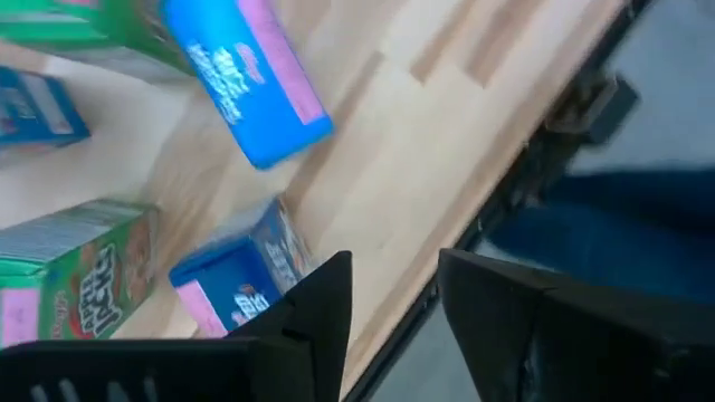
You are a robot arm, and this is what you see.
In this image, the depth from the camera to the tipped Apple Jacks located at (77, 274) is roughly eighteen centimetres.
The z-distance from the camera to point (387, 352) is thirty-two centimetres.
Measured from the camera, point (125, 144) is twenty-six centimetres away.
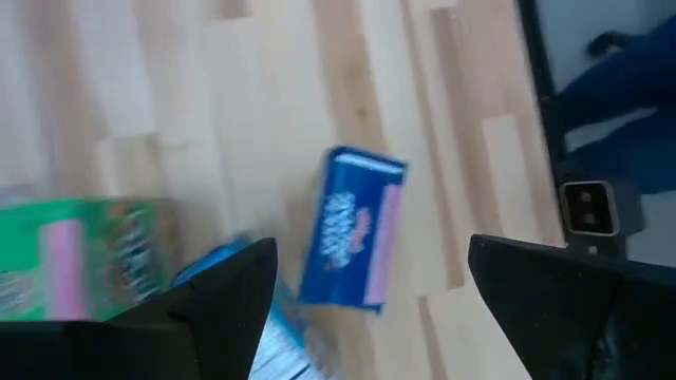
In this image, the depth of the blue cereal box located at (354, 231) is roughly sixteen centimetres.
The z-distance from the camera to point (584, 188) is twenty-eight centimetres.
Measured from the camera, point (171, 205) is twenty-seven centimetres away.
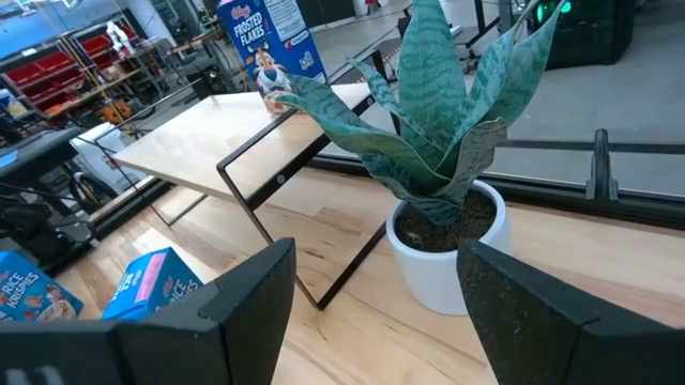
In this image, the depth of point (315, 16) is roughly four hundred centimetres.
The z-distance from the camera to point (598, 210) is thirty-one centimetres.
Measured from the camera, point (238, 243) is forty-nine centimetres away.
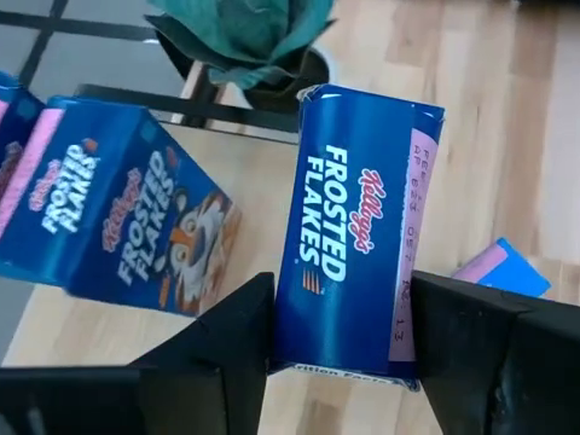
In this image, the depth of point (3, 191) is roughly sixteen centimetres.
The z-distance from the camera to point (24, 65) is one hundred sixty-nine centimetres.
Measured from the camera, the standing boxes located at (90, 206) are thirteen centimetres away.
